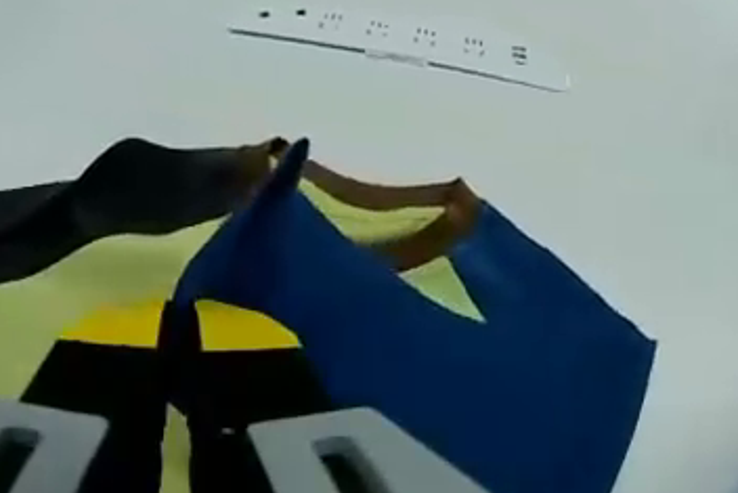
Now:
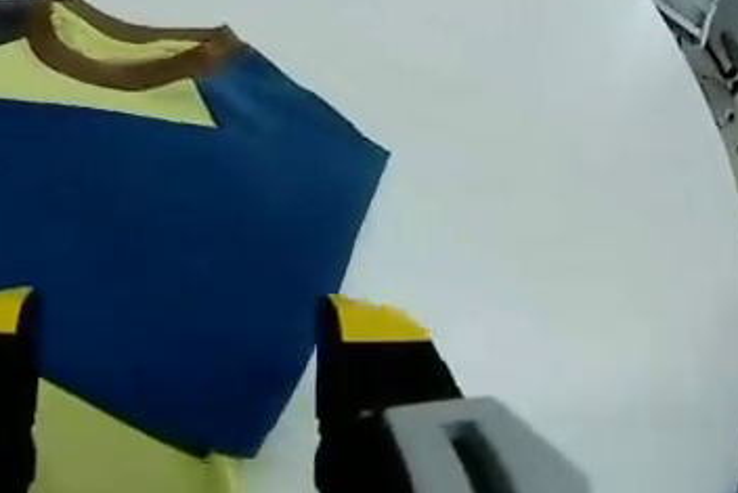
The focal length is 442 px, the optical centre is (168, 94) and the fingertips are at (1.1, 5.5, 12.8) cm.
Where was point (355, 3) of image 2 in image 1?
[553, 118]
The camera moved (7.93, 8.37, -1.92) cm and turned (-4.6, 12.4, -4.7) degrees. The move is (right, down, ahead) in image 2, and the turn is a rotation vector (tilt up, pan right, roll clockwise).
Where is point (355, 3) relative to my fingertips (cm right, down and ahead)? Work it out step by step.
In image 1: (553, 118)
Lens distortion: too large to triangulate
Depth by eye ≈ 29.7 cm
Right of the camera ≈ 13.6 cm
Down from the camera ≈ -6.6 cm
Offset = (right, down, depth) - fingertips = (13.6, -6.6, 29.7) - (1.1, 5.5, 12.8) = (12.5, -12.1, 16.9) cm
Between the fingers? no
